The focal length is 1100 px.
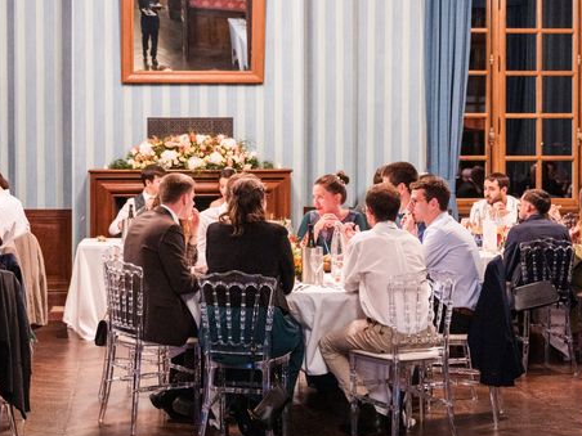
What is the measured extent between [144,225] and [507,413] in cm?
223

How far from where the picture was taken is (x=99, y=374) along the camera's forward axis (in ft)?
23.5

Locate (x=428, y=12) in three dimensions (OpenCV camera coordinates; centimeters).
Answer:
(127, -191, 1012)

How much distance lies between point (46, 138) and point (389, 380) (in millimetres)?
5385

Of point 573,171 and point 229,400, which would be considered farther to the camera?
point 573,171

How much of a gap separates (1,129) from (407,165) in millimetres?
4351

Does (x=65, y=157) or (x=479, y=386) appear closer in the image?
(x=479, y=386)

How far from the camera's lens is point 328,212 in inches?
273

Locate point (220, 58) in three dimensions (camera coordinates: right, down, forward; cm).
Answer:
(-62, -142, 976)

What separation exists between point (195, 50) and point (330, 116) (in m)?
1.37

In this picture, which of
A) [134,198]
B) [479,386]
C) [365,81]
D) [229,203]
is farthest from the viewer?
[365,81]

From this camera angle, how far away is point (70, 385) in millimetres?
6858

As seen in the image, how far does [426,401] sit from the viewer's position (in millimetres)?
6282

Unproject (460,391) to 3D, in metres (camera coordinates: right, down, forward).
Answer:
(1.02, 1.05, 6.67)

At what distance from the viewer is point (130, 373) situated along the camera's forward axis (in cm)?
658

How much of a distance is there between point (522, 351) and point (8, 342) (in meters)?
3.89

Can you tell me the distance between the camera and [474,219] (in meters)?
8.48

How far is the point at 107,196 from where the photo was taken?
9377 millimetres

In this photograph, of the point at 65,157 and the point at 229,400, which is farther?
the point at 65,157

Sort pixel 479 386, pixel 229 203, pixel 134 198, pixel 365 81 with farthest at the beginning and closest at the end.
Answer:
pixel 365 81, pixel 134 198, pixel 479 386, pixel 229 203

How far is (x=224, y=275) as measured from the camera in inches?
203

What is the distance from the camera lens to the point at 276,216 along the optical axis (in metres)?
9.54

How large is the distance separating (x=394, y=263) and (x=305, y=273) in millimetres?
788
